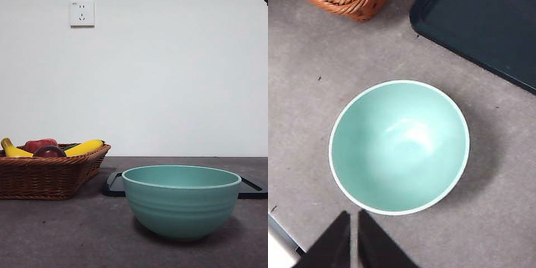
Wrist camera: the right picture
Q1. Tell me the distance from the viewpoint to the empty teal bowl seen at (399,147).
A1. Somewhere near 13.4 in.

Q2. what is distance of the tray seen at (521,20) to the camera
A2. It's 13.4 in away.

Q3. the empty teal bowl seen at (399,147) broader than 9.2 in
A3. no

